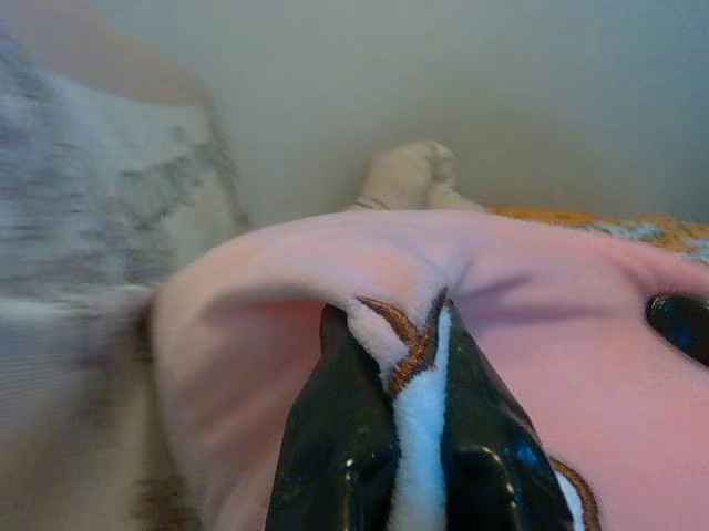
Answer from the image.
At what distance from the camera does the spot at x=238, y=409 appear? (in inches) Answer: 4.9 inches
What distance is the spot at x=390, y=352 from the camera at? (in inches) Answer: 2.6 inches
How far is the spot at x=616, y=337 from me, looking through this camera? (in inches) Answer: 5.2 inches
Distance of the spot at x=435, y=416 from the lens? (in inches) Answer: 2.4 inches
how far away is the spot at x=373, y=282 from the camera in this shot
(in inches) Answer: 3.1 inches
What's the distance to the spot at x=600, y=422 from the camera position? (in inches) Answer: 4.0 inches
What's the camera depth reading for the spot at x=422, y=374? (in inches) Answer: 2.5 inches
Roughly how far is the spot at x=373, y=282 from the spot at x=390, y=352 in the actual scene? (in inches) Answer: 0.6 inches
